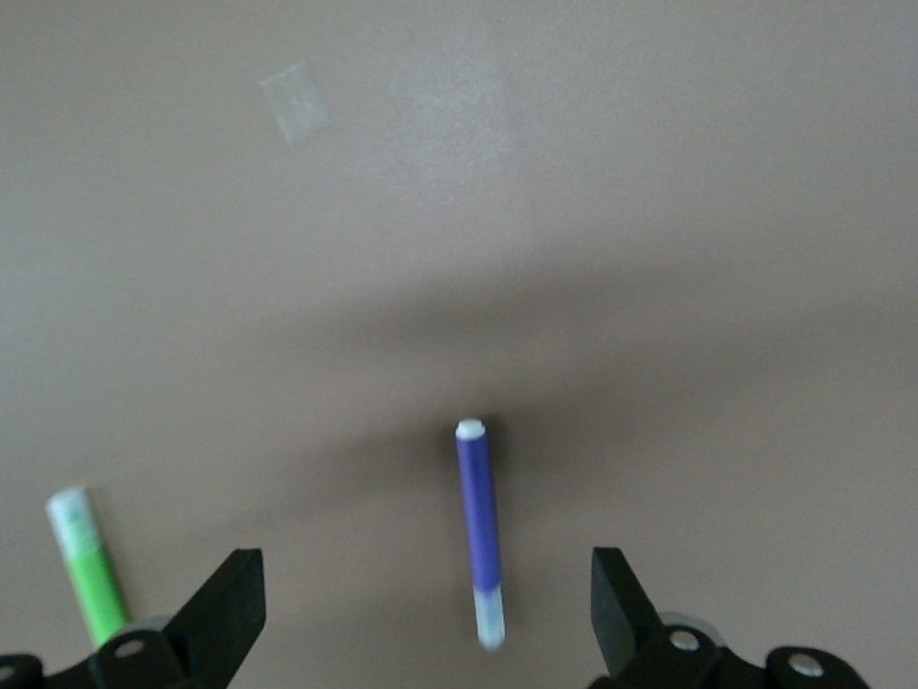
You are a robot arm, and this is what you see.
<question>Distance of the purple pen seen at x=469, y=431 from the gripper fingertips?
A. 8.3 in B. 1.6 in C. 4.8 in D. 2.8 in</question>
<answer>C.</answer>
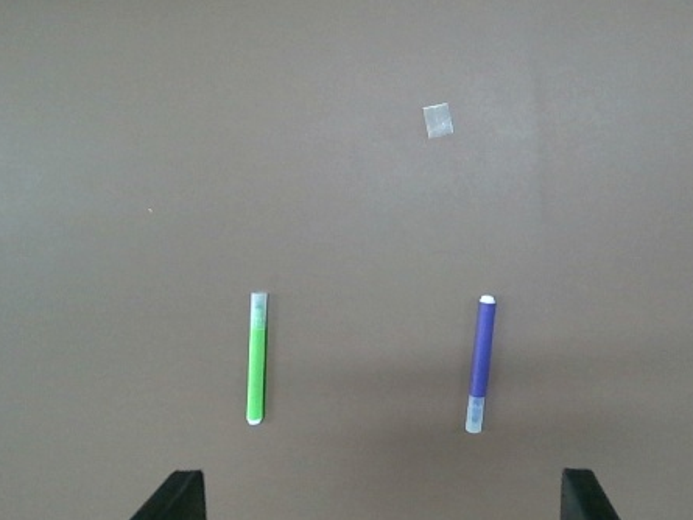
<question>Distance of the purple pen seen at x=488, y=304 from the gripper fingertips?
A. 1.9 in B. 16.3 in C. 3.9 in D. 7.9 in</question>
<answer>B.</answer>
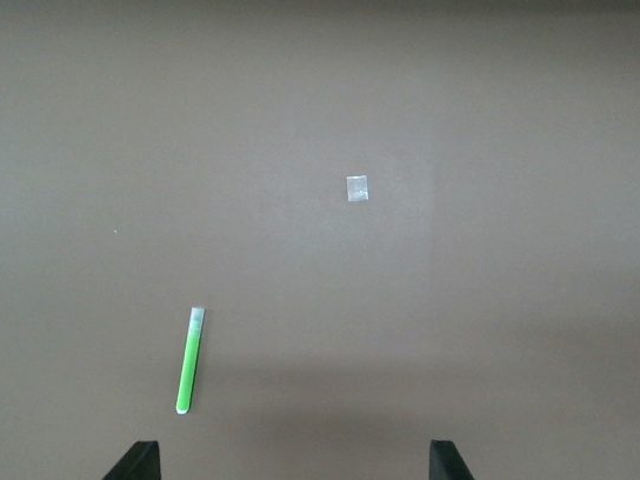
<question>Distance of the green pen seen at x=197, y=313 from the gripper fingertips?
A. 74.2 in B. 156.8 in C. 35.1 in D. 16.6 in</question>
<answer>D.</answer>
